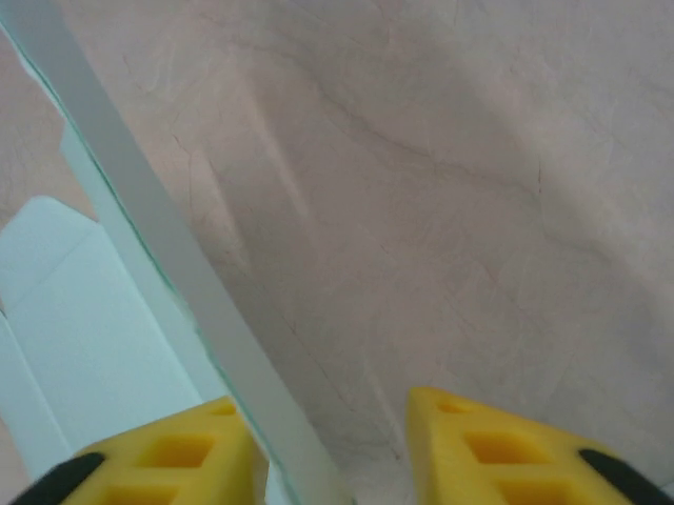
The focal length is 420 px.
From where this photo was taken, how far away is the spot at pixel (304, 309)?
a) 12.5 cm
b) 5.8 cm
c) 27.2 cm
c)
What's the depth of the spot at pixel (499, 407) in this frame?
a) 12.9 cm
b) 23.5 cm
b)
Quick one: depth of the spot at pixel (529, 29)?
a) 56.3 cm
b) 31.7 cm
b)
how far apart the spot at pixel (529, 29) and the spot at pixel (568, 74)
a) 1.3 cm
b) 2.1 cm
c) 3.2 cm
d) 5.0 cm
d)
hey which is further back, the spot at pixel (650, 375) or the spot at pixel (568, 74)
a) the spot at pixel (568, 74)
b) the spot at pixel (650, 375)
a)
